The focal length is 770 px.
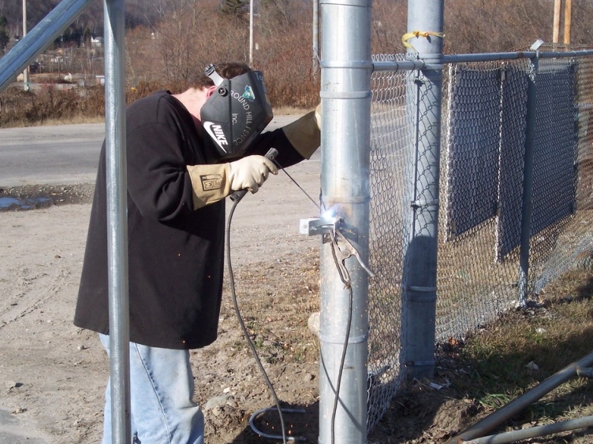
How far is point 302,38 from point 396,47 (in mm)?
8610

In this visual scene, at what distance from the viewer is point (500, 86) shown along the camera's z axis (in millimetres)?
5257

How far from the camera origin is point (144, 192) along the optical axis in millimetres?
2812

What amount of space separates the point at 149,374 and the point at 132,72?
119ft

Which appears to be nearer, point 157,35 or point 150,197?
point 150,197

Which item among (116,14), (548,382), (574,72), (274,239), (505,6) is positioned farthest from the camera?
(505,6)

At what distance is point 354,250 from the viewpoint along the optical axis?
2756 mm

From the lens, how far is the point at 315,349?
15.6ft

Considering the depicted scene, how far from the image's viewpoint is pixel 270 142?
359cm

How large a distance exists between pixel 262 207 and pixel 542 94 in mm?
4626

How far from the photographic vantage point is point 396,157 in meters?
4.18

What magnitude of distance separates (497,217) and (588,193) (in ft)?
8.77

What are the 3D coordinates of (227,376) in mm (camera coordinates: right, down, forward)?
(-409, 918, 4544)

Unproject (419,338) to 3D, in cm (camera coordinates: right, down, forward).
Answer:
(68, 64, 421)

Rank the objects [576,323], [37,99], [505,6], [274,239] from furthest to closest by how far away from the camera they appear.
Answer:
[505,6] > [37,99] > [274,239] > [576,323]

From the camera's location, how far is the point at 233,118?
3037 mm

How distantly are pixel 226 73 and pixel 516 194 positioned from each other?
3269 mm

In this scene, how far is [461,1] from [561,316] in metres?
38.1

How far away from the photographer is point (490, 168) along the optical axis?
5.21 m

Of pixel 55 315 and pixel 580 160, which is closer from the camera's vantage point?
pixel 55 315

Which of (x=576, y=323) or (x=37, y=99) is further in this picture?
(x=37, y=99)

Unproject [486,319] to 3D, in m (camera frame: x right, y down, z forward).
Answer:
(1.35, 0.69, 5.45)

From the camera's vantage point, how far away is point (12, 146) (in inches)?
681
